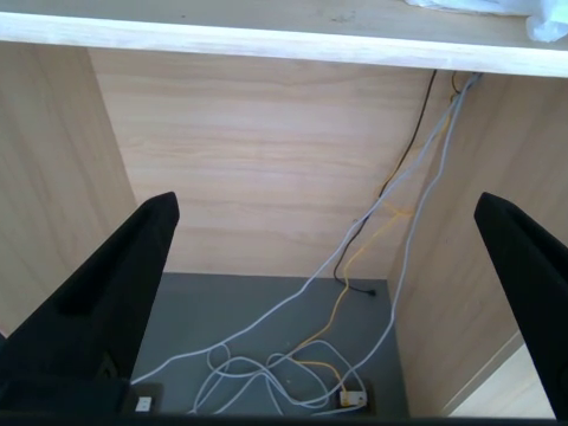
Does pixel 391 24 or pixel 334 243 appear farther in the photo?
pixel 334 243

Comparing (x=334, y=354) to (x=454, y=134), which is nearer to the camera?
(x=454, y=134)

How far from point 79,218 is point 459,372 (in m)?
0.780

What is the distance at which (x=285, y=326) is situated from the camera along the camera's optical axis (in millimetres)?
1130

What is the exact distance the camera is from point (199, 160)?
3.096 feet

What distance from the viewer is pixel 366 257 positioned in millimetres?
1164

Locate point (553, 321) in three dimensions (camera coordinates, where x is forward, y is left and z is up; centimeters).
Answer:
(9.1, -6.3, -2.5)

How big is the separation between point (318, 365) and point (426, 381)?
0.936 ft

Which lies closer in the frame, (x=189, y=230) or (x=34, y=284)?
(x=34, y=284)

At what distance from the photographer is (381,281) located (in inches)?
48.41

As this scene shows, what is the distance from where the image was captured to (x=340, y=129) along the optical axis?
0.866 m

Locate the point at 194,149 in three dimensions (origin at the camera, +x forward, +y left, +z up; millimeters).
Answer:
(925, 200, 140)

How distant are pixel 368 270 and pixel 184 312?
0.556 meters

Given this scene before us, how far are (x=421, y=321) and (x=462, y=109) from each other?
494mm

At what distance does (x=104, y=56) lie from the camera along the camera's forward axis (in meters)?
0.790

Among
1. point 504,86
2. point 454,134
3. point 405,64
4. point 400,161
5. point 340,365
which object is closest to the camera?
point 405,64

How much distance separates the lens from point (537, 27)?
25.7cm

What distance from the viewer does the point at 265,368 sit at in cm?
105.2

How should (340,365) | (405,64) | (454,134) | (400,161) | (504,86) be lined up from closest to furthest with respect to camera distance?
1. (405,64)
2. (504,86)
3. (454,134)
4. (400,161)
5. (340,365)

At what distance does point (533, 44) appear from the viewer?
259 millimetres

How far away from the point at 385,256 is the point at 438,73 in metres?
0.557

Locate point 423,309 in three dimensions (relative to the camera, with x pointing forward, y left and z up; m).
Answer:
(0.939, -0.334, -0.233)

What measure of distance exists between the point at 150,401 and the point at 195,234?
1.425 feet
